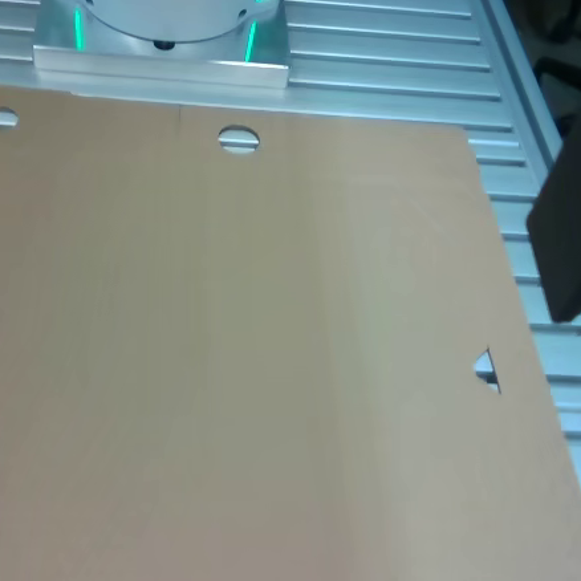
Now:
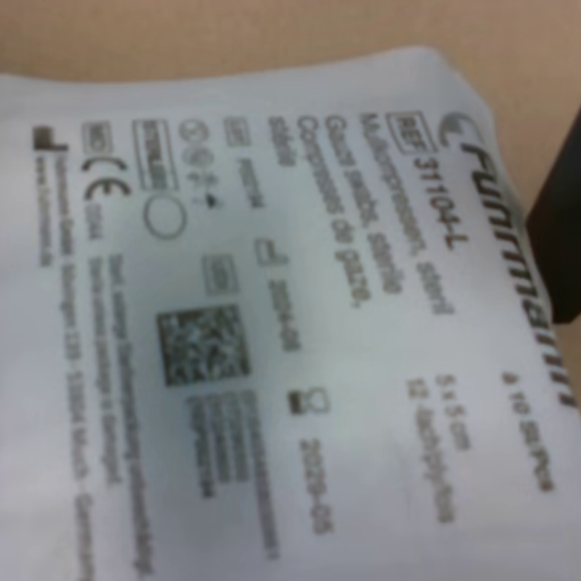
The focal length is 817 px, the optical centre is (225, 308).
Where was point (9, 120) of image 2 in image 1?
out of view
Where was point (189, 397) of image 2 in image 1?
out of view
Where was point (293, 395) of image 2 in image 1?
out of view
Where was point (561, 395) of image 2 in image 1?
out of view
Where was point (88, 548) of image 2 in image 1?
out of view
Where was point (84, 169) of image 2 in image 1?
out of view
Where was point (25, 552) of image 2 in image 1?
out of view
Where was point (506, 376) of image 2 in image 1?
out of view
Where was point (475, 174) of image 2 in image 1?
out of view
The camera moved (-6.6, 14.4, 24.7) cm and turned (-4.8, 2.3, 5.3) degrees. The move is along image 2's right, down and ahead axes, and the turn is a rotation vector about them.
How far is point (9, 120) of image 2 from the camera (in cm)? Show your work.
In image 1: out of view, so can't triangulate
Depth by eye ~ 9.9 cm
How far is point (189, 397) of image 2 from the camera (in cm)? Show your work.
In image 1: out of view, so can't triangulate
Depth by eye ~ 7.9 cm
